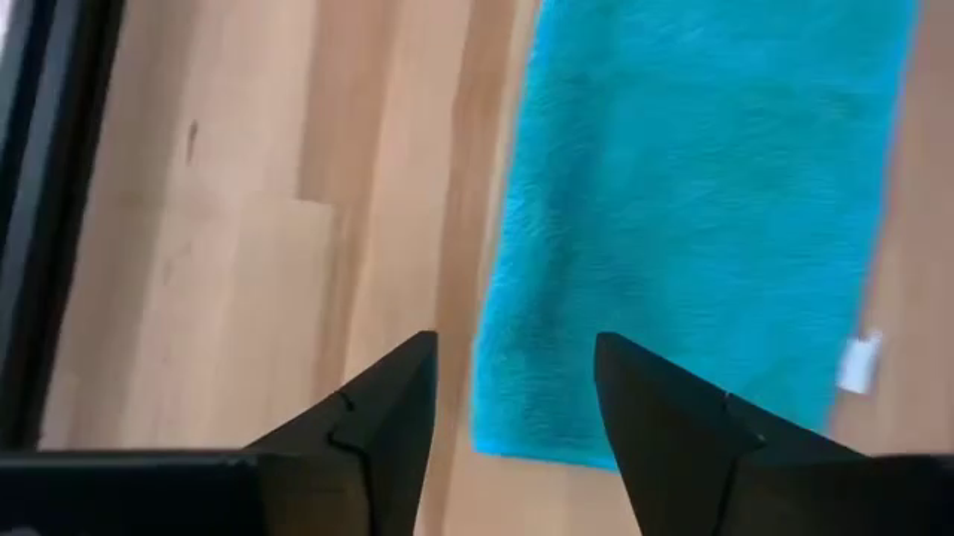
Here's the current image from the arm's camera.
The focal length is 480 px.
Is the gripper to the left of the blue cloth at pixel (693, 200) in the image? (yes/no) Yes.
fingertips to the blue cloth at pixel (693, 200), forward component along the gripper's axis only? Roughly 91 mm.
